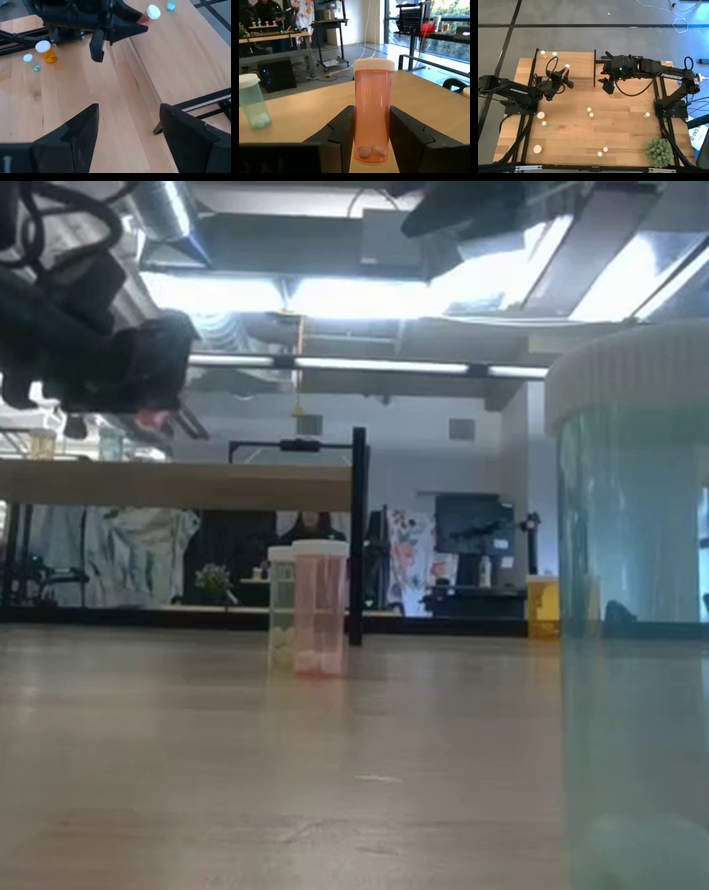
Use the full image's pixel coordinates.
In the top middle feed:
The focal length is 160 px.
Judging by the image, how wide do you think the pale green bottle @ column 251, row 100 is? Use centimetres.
2.6
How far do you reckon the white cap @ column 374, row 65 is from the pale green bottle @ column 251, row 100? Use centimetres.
14.7
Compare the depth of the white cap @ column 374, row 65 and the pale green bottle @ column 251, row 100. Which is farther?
pale green bottle
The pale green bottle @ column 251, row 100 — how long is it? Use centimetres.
6.5
